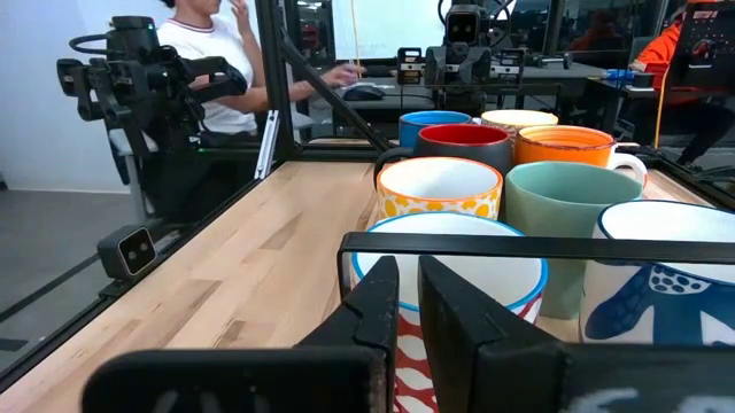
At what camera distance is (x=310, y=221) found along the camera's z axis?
0.544 metres

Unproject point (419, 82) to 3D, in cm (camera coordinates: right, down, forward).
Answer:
(7.2, -19.1, 56.7)

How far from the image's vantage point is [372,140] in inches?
30.88

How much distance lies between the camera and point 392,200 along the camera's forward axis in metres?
0.244

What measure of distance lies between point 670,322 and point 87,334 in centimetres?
43.8

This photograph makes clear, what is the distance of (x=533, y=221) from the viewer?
26.0 centimetres

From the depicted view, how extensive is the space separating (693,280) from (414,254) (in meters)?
0.109

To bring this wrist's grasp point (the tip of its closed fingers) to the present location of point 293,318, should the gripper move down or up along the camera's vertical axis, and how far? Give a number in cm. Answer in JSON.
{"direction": "down", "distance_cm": 8.8}

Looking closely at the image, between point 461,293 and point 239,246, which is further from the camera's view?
point 239,246

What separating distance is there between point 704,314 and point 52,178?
3458 mm

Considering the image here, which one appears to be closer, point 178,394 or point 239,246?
point 178,394

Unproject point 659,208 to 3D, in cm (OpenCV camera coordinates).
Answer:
(15.5, 0.0, 20.0)

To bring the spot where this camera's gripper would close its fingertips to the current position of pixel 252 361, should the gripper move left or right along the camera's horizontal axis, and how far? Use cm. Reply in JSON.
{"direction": "left", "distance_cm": 2.2}

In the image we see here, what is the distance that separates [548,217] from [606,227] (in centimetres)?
5.7

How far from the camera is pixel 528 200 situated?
257 mm

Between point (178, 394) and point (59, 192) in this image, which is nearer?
point (178, 394)

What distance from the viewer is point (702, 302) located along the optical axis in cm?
14.2

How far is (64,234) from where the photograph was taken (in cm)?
219.3

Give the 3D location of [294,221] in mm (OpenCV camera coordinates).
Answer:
(-113, 21, 546)

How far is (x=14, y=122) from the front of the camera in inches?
95.99

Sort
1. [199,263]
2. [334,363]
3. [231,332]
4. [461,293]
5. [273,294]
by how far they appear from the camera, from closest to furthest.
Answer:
[334,363], [461,293], [231,332], [273,294], [199,263]

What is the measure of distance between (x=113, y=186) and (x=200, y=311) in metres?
2.916

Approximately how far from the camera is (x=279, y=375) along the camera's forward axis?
0.116 feet

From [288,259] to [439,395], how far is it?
0.388m

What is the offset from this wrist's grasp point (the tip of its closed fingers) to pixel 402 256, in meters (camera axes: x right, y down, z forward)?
(0.000, -0.001, 0.024)

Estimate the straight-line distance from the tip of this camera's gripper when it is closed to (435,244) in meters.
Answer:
0.029

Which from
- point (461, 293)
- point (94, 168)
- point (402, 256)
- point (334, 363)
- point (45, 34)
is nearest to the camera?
point (334, 363)
